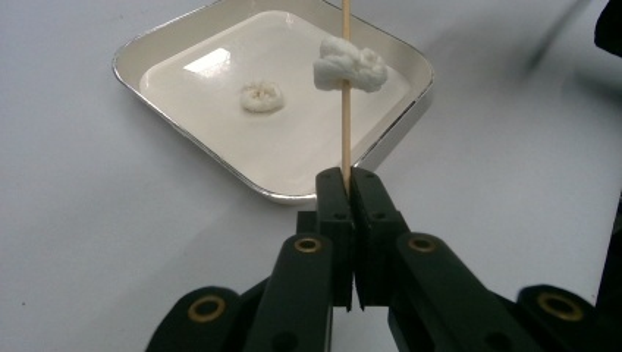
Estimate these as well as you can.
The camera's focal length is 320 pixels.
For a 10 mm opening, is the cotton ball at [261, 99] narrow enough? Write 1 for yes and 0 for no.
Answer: 0
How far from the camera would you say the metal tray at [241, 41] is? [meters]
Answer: about 0.222 m
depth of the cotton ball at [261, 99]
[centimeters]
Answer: about 18.0 cm
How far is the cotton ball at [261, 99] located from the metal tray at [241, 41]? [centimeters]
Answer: about 6.9 cm
